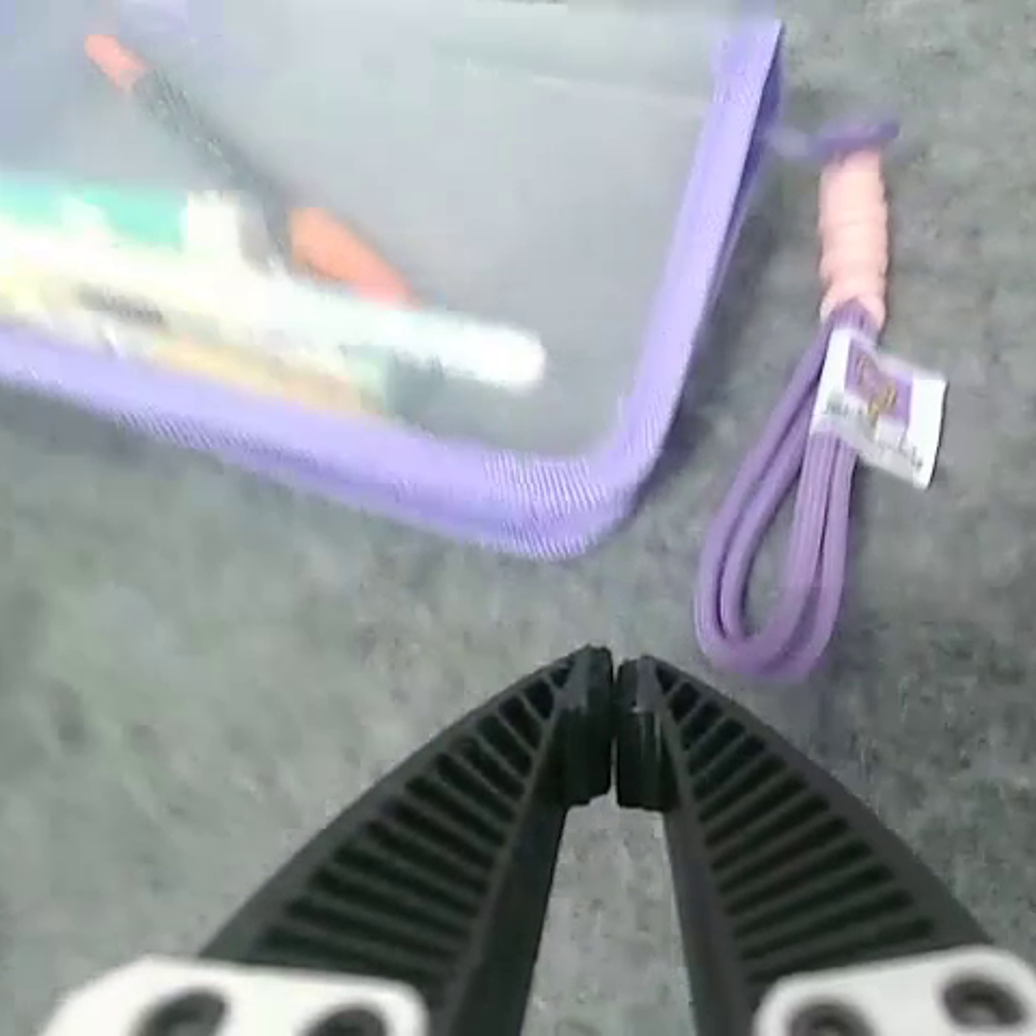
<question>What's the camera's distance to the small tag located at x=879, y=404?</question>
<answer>21 cm.</answer>
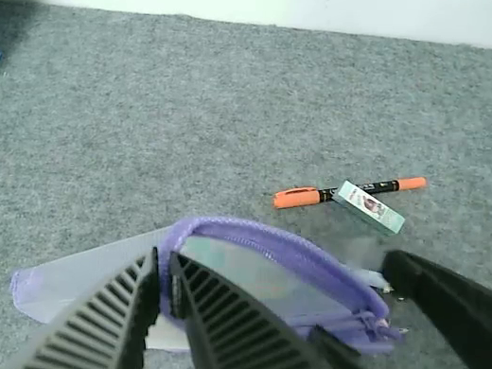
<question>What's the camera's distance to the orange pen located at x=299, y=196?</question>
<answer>31 cm.</answer>
